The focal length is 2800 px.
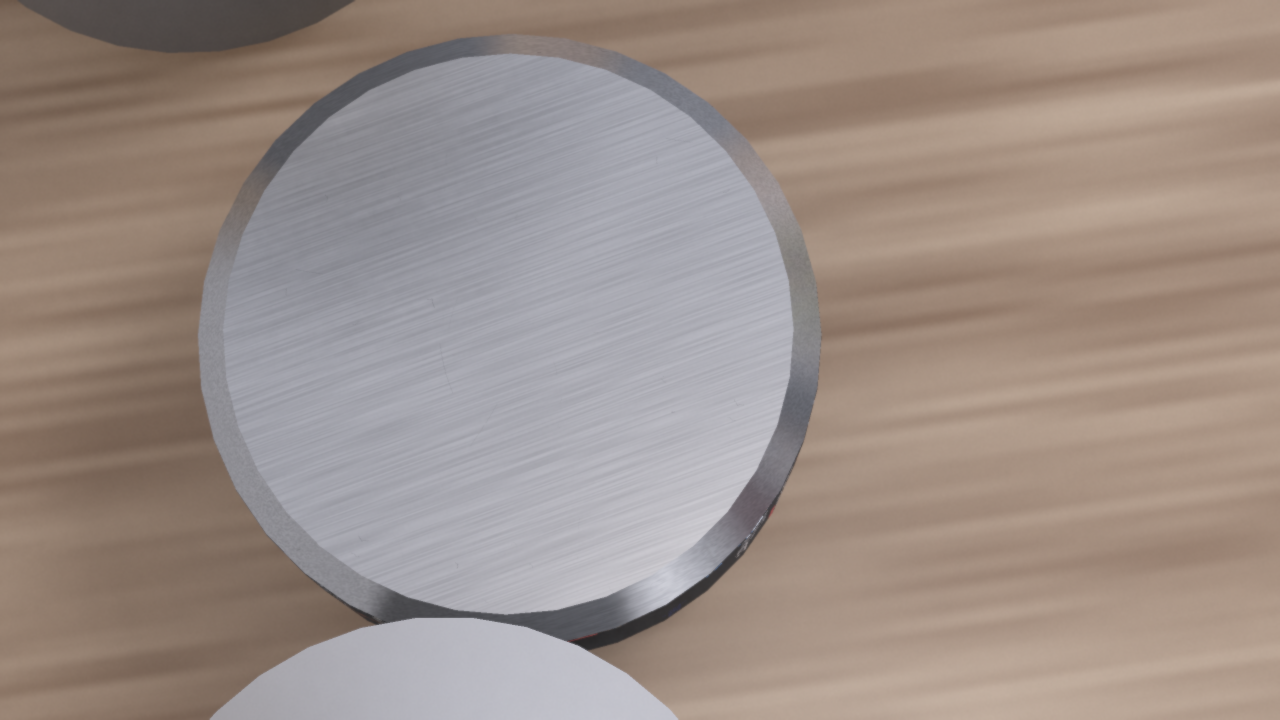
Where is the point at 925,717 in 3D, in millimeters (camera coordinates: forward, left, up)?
(403, -41, -52)

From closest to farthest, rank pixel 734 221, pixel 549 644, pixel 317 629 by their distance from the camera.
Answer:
1. pixel 549 644
2. pixel 734 221
3. pixel 317 629

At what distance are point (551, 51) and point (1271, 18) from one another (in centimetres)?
11.4

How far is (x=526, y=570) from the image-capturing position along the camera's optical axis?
1.220 feet

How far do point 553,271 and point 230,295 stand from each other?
4.4cm

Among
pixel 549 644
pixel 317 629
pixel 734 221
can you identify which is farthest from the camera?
pixel 317 629

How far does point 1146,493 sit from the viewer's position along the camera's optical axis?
0.409 meters

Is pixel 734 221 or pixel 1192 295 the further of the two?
pixel 1192 295

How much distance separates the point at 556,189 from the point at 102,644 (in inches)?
3.77

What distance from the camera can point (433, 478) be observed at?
37.4 centimetres

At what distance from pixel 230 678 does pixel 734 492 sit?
0.083m

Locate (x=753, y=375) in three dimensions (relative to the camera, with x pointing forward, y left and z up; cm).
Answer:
(37.6, -1.5, -0.2)

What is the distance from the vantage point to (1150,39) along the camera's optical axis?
1.380 feet

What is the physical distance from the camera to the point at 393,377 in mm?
376

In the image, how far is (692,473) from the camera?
374 mm

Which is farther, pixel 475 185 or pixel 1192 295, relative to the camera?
pixel 1192 295

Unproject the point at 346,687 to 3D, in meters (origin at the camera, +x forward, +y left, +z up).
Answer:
(0.291, 0.031, -0.034)

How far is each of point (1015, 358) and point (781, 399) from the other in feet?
0.170

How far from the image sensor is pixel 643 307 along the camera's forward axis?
0.378 m

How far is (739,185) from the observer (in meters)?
0.381

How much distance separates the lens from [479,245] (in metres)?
0.379

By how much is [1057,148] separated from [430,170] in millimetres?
98
